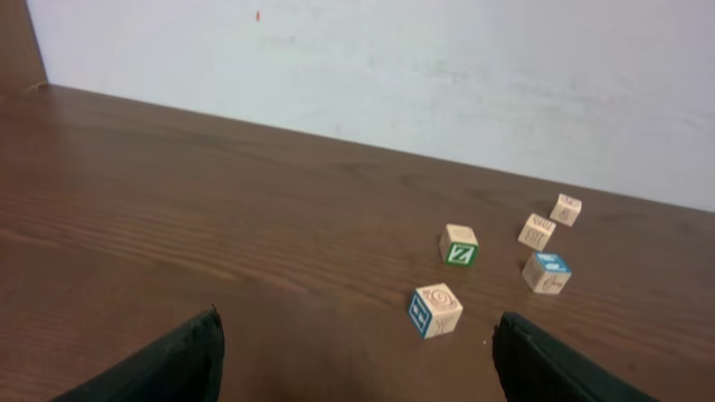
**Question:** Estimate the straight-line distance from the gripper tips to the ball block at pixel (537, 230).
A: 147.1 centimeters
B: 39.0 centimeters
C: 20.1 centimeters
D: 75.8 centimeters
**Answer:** B: 39.0 centimeters

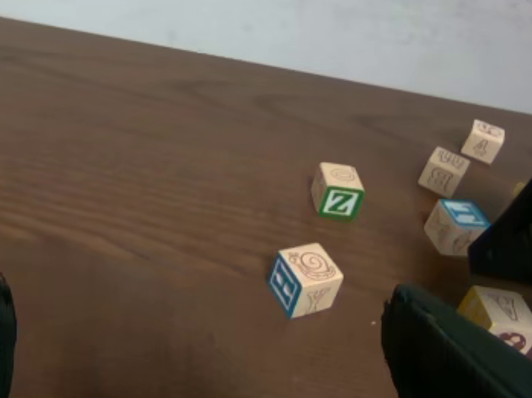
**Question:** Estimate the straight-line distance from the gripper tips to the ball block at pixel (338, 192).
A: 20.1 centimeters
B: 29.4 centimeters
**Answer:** B: 29.4 centimeters

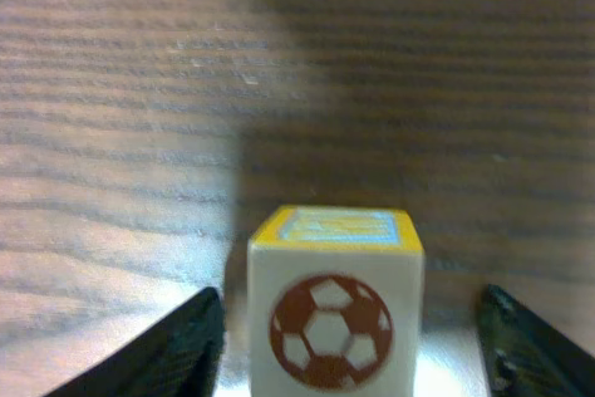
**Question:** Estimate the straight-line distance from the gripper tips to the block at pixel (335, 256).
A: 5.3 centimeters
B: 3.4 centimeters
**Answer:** B: 3.4 centimeters

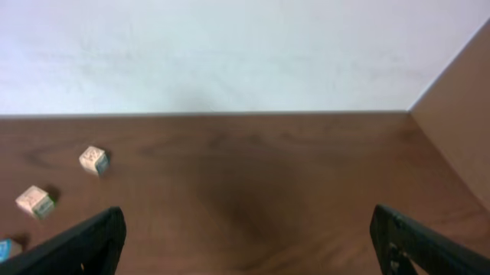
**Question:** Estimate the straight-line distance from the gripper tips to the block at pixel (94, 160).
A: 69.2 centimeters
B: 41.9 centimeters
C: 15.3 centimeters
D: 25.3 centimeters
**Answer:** B: 41.9 centimeters

